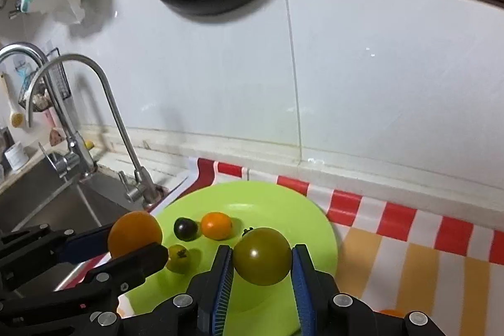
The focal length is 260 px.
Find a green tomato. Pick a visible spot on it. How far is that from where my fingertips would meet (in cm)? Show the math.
Where the fingertips would meet: at (263, 254), depth ≈ 12.9 cm
Green tomato: at (261, 258), depth ≈ 11.1 cm
Ahead = object depth - fingertip depth = 11.1 - 12.9 = -1.8 cm
Right of the fingertips ≈ -0.1 cm
Down from the fingertips ≈ -0.3 cm
Straight-line distance = √(ahead² + right² + down²) = √((-1.8)² + (-0.1)² + (-0.3)²) = 1.8 cm
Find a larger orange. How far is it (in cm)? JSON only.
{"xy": [136, 230], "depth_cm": 14.3}
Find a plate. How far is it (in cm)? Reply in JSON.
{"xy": [261, 316], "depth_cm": 19.3}
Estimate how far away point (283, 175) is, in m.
0.322
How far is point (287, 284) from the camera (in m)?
0.218
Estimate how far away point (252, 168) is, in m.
0.341
